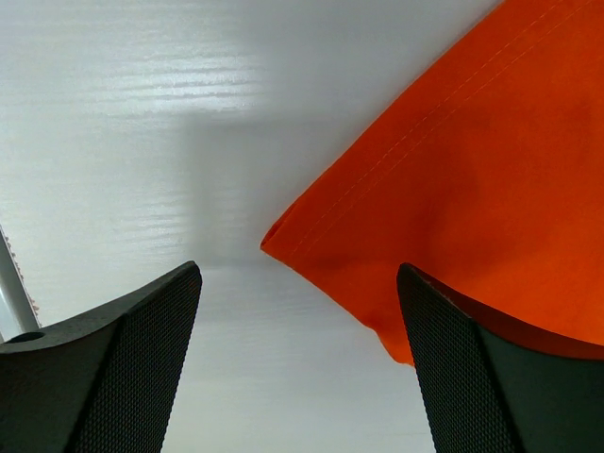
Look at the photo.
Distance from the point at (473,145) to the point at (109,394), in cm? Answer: ~14.8 centimeters
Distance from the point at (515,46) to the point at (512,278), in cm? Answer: ~10.1 centimeters
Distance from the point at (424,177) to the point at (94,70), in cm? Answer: ~13.1 centimeters
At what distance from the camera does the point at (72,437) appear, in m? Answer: ~0.071 meters
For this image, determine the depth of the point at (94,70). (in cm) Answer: ~13.1 centimeters
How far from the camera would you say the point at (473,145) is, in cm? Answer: ~14.8 centimeters
